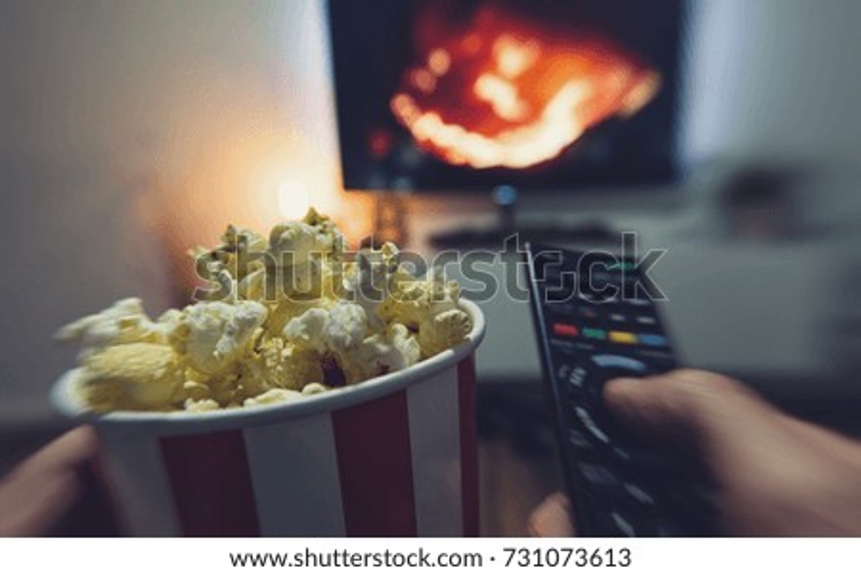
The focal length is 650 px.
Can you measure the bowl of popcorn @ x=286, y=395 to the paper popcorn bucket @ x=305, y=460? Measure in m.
0.022 m
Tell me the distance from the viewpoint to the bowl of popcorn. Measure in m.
0.203 m
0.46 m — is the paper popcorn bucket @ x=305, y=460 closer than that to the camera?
yes
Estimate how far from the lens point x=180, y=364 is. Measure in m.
0.210 m
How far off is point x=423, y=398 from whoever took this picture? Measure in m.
0.219 m
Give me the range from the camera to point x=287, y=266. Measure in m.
0.225 m
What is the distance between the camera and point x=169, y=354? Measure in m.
0.208 m
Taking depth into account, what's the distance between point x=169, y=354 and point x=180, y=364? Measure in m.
0.005 m
